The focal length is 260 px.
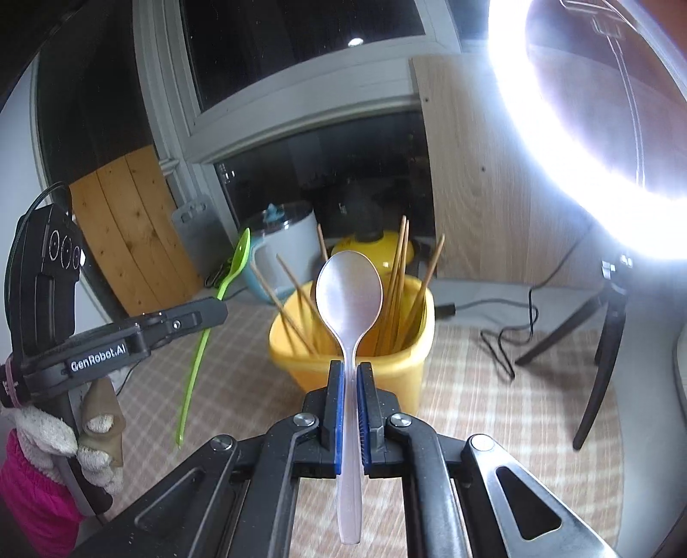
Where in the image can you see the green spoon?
[234, 266]

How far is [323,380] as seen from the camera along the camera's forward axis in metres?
0.219

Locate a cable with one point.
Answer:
(500, 342)

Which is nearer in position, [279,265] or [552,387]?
[552,387]

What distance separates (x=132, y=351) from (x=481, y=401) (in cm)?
33.6

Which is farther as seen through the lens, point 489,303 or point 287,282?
point 287,282

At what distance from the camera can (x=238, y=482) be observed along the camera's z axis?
6.1 centimetres

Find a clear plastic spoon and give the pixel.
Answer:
(349, 292)

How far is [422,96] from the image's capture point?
321 mm

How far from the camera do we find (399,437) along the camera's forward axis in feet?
0.243

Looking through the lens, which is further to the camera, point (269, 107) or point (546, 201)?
point (269, 107)

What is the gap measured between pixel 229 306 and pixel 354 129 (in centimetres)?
47.8

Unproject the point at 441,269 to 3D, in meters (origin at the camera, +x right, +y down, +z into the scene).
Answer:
(0.179, -0.056, 0.475)

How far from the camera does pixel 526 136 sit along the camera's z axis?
0.285 m

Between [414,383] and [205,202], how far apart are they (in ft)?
2.438

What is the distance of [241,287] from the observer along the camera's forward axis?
623mm

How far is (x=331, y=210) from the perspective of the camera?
628 millimetres

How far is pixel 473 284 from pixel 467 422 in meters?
0.276

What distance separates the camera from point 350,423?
0.098m

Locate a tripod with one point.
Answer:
(601, 343)

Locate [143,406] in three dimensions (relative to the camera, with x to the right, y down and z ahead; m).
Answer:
(-0.383, 0.203, 0.360)
